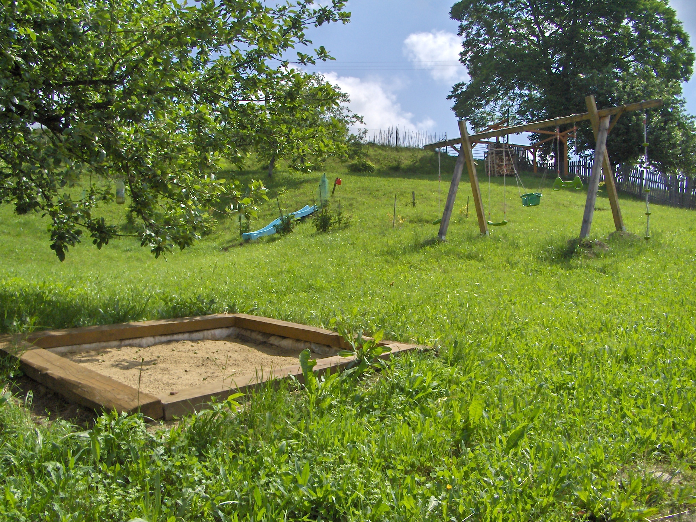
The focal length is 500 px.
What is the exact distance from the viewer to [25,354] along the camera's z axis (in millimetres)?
3516

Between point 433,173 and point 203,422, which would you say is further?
point 433,173

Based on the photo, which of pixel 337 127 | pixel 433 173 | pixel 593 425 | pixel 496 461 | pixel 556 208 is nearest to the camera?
pixel 496 461

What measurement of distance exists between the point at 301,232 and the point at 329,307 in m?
12.7

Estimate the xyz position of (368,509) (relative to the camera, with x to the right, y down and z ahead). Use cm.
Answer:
(8, 100, 201)

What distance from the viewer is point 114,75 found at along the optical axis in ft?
18.0

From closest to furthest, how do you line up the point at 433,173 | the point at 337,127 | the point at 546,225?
the point at 337,127 → the point at 546,225 → the point at 433,173

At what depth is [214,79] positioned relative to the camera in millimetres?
6391

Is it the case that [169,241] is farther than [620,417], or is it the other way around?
[169,241]

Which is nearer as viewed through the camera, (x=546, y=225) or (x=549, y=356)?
(x=549, y=356)

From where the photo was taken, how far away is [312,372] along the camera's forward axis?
3.26 meters

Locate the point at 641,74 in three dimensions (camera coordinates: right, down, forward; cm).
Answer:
(1812, -1153, 3094)

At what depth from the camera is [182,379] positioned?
3.65 meters

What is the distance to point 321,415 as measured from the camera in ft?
9.34

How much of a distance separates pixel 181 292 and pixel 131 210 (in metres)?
1.81

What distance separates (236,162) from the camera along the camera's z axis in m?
6.33

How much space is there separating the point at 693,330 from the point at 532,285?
245 cm

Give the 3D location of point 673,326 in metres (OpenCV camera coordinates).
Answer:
(3.07, 0.62, 4.72)

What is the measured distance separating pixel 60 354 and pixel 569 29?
37737 mm

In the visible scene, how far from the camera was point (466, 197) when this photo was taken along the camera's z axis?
2030 centimetres

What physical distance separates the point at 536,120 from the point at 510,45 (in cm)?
594

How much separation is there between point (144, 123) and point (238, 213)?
1323 mm

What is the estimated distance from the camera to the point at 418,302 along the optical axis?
19.4 feet
